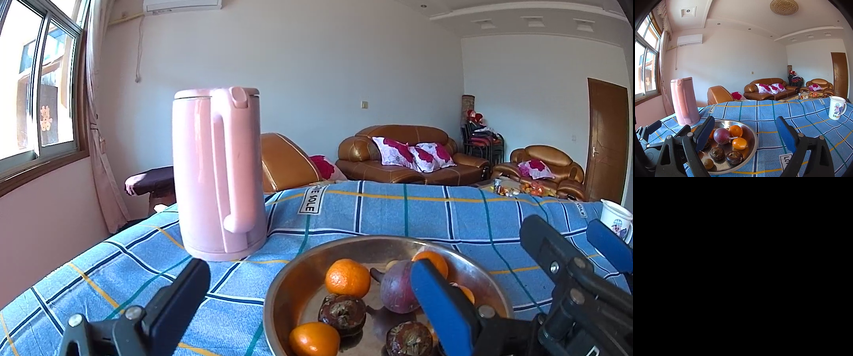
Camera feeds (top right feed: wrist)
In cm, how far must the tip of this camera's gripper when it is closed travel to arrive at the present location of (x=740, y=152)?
13.6

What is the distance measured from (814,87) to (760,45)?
9.061 ft

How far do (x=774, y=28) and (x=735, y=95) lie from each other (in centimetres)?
299.3

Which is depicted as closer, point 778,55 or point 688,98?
point 688,98

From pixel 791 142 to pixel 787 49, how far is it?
17.057 feet

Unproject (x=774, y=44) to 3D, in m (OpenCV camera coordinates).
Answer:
(1.457, -2.464, 3.446)

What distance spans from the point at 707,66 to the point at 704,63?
0.133m

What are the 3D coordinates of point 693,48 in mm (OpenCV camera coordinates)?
(-1529, -1338, 1867)

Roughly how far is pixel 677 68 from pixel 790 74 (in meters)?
4.561

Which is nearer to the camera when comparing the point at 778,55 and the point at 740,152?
the point at 740,152

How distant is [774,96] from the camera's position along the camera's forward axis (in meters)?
2.284

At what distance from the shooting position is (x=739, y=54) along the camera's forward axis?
2648 mm

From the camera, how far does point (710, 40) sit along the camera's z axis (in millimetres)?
2079

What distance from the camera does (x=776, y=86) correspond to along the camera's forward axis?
2829 mm

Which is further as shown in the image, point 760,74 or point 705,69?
point 760,74

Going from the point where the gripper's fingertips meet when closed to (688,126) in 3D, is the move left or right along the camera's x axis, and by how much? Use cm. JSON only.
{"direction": "left", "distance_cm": 10.8}

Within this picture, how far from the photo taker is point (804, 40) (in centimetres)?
270.1

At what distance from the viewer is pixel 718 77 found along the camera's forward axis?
2403mm

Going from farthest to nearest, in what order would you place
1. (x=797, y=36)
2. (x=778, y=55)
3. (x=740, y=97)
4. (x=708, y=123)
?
(x=778, y=55) → (x=797, y=36) → (x=740, y=97) → (x=708, y=123)

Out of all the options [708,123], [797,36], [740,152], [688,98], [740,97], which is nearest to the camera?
[708,123]

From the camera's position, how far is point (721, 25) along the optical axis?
206.0 centimetres

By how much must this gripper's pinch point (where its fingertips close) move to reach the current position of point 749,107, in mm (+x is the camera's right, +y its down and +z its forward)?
(19, 30, 272)

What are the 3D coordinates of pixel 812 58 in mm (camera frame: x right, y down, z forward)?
(3254, -1687, 2795)

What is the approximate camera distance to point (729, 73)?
100.49 inches

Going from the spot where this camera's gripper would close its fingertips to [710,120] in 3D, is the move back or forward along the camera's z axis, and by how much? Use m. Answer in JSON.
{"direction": "back", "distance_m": 0.023}

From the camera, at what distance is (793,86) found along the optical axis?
3116 millimetres

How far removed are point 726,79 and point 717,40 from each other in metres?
1.375
